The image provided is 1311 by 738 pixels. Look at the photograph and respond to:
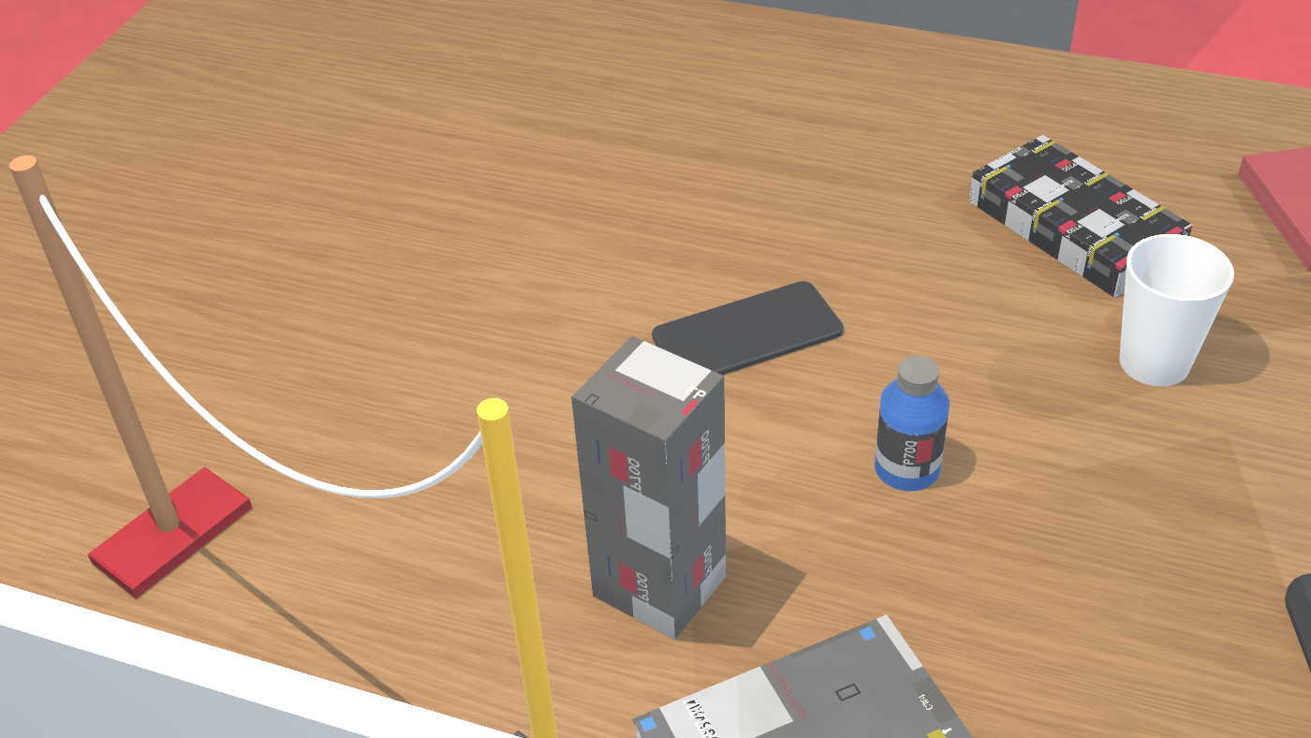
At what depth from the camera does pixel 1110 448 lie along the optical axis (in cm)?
120.0

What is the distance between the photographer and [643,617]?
3.571ft

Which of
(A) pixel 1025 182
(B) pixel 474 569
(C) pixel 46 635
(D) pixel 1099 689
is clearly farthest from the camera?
(A) pixel 1025 182

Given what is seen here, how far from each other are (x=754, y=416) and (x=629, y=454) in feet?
0.945

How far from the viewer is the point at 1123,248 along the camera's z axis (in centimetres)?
131.9

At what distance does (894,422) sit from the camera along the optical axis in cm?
113.2

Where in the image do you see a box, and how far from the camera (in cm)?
(653, 483), 97.5 cm

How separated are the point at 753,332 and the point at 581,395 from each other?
361 mm

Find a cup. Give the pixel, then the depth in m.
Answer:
(1166, 320), 1.187 m

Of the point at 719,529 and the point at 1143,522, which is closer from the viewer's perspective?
the point at 719,529

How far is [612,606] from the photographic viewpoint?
110.5 cm

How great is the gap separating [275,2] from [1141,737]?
1.257m

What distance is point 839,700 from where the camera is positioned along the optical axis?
3.319ft

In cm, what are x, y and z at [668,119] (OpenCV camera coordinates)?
(1.3, -25.6, 154.9)

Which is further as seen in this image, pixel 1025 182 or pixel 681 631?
pixel 1025 182

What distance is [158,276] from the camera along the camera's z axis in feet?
4.587

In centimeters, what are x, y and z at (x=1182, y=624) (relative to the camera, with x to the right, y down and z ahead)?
(37.6, 18.2, 107.6)

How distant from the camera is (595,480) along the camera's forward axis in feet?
3.325

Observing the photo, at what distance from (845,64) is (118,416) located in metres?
0.874
